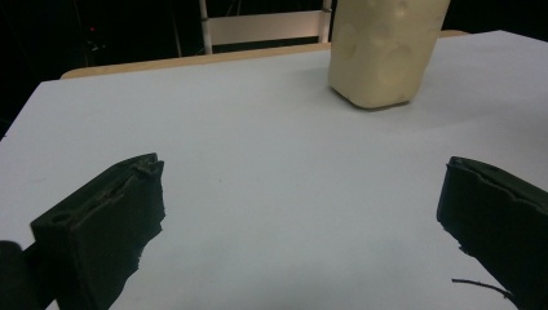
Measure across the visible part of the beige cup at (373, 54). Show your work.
True span ≈ 9.8 cm
Endpoints: (331, 54), (431, 54)
Apparent span = 431 - 331 = 100 px
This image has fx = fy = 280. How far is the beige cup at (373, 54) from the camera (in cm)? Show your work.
Distance from the camera = focal length * true span / apparent span = 280 * 9.8 / 100 = 27.4 cm
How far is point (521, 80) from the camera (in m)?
0.37
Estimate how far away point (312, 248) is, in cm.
16.8
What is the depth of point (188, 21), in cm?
151.6
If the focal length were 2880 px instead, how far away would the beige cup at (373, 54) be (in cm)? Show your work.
Distance from the camera = focal length * true span / apparent span = 2880 * 9.8 / 100 = 282.2 cm
